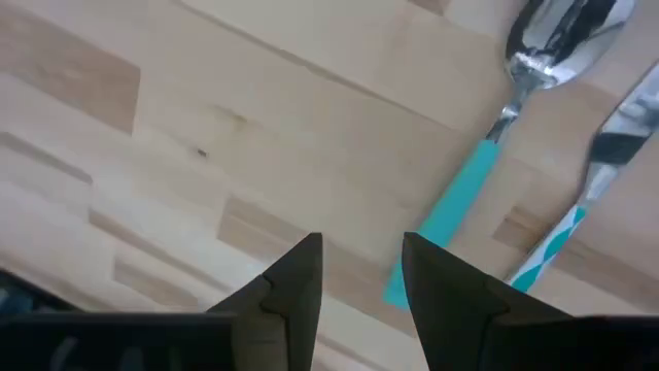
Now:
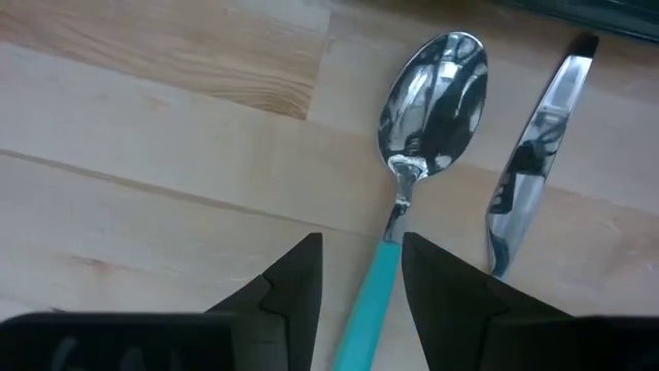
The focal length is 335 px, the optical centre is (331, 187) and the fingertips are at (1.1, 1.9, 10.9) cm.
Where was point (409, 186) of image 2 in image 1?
[524, 96]
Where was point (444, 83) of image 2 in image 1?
out of view
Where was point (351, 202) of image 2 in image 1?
[464, 101]
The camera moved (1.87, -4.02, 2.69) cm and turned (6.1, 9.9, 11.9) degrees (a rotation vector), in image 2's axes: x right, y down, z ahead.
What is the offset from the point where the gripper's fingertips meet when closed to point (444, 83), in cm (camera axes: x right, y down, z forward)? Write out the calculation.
Match in image 1: out of view, so can't triangulate
Depth by eye ≈ 12.3 cm
Right of the camera = (x - centre x) * depth / focal length = (444 - 331) * 12.3 / 335 = 4.1 cm
Down from the camera = (y - centre y) * depth / focal length = (83 - 187) * 12.3 / 335 = -3.8 cm
From the fingertips = (right, down, depth) - fingertips = (4.1, -3.8, 12.3) - (1.1, 1.9, 10.9) = (3.0, -5.7, 1.4) cm
Between the fingers? no
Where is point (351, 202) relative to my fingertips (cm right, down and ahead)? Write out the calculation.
Match in image 1: (464, 101)
Lens distortion: small
Corrected for the turn = (464, 101) rotated by (-6.1, -9.9, -11.9) degrees = (384, 123)
Parallax in y = 123 - 202 = -79 px
Pixels from centre = 123 - 187 = -64 px
Depth = (focal length * move down - pixels from centre * move ahead) / parallax = (335 * (-4.02) - (-64) * 2.69) / (-79) = (-1346.7 - (-172.16)) / (-79) = -1174.54 / (-79) = 14.9 cm
Right of the camera = (x - centre x) * depth / focal length = (351 - 331) * 14.9 / 335 = 0.9 cm
Down from the camera = (y - centre y) * depth / focal length = (202 - 187) * 14.9 / 335 = 0.7 cm
From the fingertips = (right, down, depth) - fingertips = (0.9, 0.7, 14.9) - (1.1, 1.9, 10.9) = (-0.2, -1.2, 4.0) cm
Between the fingers? no
